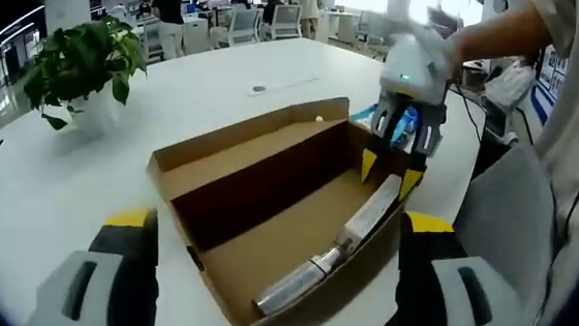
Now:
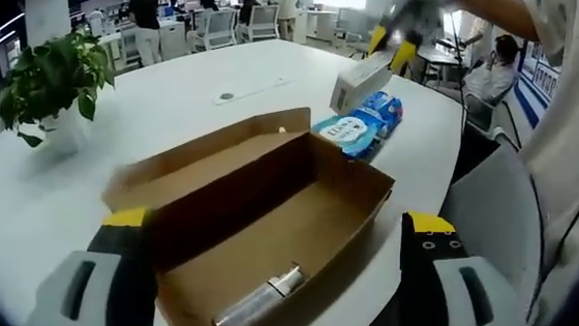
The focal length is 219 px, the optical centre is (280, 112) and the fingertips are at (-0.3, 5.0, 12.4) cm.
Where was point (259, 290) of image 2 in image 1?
[302, 268]
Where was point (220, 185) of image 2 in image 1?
[261, 168]
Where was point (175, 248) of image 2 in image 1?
[215, 228]
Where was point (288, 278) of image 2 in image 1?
[330, 257]
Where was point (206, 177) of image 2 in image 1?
[246, 159]
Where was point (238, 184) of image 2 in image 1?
[278, 167]
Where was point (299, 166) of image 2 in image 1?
[336, 152]
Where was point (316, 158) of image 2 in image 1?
[353, 146]
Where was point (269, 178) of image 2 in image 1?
[310, 162]
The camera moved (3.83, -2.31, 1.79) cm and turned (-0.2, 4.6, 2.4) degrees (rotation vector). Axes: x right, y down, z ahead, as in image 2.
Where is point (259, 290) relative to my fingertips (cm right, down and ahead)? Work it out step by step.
In image 1: (302, 268)
Lens distortion: too large to triangulate
Depth by eye ≈ 17.5 cm
Right of the camera ≈ -2.2 cm
Down from the camera ≈ 18.8 cm
Offset = (right, down, depth) - fingertips = (-2.2, 18.8, 17.5) - (-0.3, 5.0, 12.4) = (-1.9, 13.8, 5.1) cm
Would the fingertips close on that exact spot? no
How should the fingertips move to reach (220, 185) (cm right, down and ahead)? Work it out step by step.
In image 1: (261, 168)
Lens distortion: too large to triangulate
Depth by eye ≈ 24.8 cm
Right of the camera ≈ -7.2 cm
Down from the camera ≈ 8.8 cm
Offset = (right, down, depth) - fingertips = (-7.2, 8.8, 24.8) - (-0.3, 5.0, 12.4) = (-6.9, 3.8, 12.4) cm
Would the fingertips close on that exact spot? no
